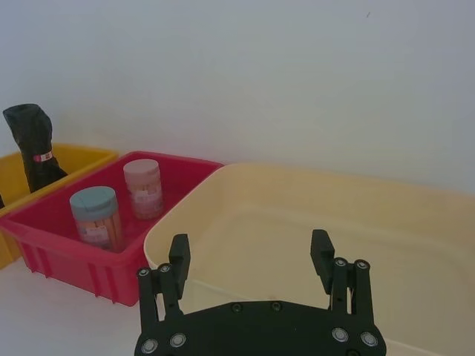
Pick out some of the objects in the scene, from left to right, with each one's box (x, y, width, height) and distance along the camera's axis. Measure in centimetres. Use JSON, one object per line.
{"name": "red plastic bin", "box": [0, 151, 223, 155], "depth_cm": 36.2}
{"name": "yellow plastic bin", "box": [0, 144, 117, 124], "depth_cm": 53.2}
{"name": "black plastic bag", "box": [3, 104, 64, 89], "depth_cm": 40.2}
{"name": "jar with blue lid", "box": [70, 186, 55, 66], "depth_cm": 32.3}
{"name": "jar with pink lid", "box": [123, 159, 40, 61], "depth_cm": 40.3}
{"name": "beige plastic bin", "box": [144, 164, 331, 192], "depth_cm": 42.3}

